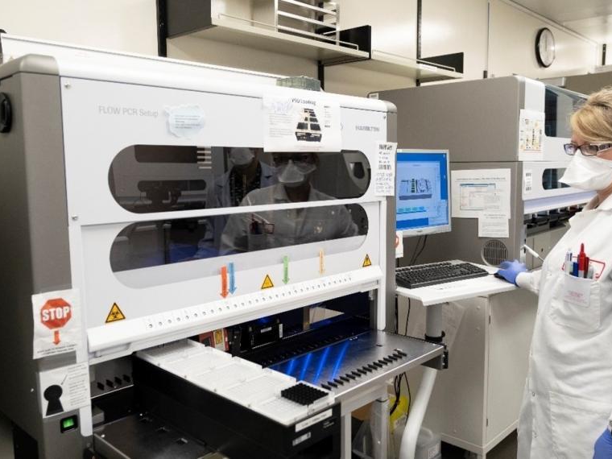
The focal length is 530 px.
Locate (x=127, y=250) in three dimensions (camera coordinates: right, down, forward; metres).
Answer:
(-0.37, 0.04, 1.10)

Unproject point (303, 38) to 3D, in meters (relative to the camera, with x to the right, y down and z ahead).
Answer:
(-0.01, -0.73, 2.01)

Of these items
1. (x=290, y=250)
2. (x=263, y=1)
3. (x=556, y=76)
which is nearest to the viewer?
(x=290, y=250)

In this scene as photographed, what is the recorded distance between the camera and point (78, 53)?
44.6 inches

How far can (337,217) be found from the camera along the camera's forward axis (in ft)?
5.08

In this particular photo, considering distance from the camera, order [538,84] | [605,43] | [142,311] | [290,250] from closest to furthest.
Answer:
[142,311] → [290,250] → [538,84] → [605,43]

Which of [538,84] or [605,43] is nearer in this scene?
[538,84]

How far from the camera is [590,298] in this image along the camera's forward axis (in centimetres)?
137

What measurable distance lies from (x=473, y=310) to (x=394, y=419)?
0.57 metres

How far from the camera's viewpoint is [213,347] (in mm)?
1288

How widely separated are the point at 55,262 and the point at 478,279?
161cm

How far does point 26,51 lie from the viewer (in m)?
1.10

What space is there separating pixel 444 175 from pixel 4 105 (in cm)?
178

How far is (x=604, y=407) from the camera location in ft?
4.51

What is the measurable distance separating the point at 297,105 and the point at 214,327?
566 mm

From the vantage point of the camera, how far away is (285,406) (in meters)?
0.91

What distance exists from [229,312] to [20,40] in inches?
28.3

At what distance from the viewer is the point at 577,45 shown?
507cm

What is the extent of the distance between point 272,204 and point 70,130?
1.68 ft

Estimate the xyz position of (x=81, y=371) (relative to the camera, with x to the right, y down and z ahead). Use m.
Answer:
(-0.42, 0.27, 1.00)

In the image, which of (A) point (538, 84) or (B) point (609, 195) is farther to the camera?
(A) point (538, 84)

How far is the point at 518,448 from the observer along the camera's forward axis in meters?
1.70

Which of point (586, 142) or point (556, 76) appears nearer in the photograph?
point (586, 142)
